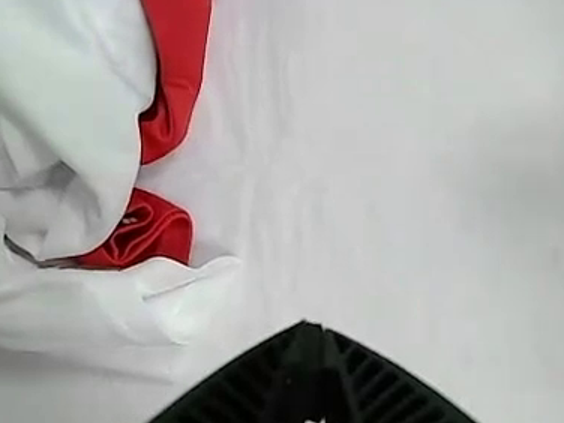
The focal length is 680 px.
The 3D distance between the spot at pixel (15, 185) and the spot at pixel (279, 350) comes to 16.5cm.
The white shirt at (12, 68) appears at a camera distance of 24.0cm.
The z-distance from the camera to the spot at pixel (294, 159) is 28.2cm.
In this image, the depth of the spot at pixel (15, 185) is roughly 25.5cm.
